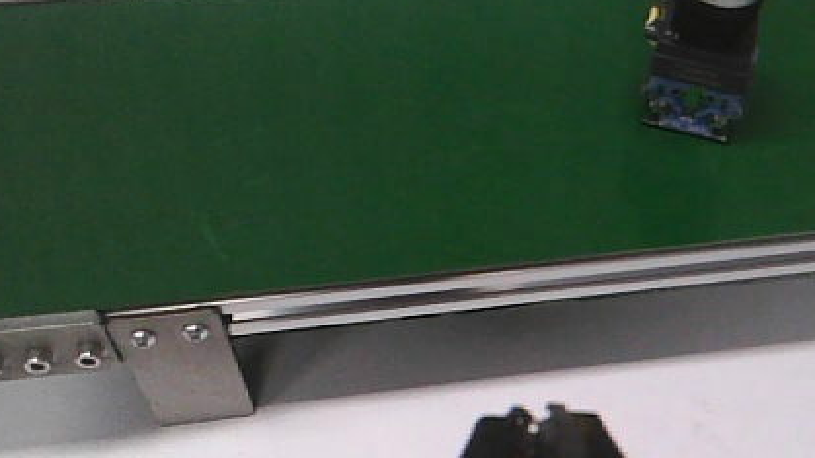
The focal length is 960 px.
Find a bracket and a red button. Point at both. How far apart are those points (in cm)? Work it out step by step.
Bracket: at (184, 367), depth ≈ 32.2 cm
Red button: at (718, 16), depth ≈ 31.5 cm
Offset across the image ≈ 21.1 cm
Depth offset = 32.2 − 31.5 = 0.7 cm
Straight-line distance = √(offset across the image² + depth offset²) = √(21.1² + 0.7²) = 21.1 cm
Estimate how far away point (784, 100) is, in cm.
36.9
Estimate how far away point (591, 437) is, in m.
0.104
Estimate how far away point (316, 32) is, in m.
0.379
